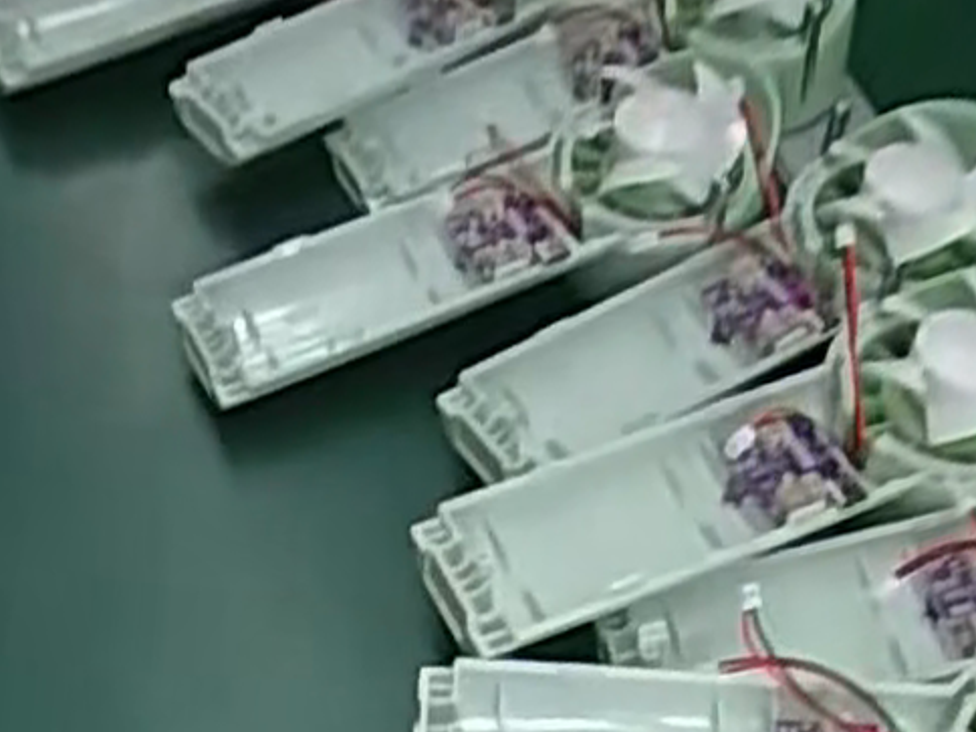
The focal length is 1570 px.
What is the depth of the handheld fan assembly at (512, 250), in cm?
44.0
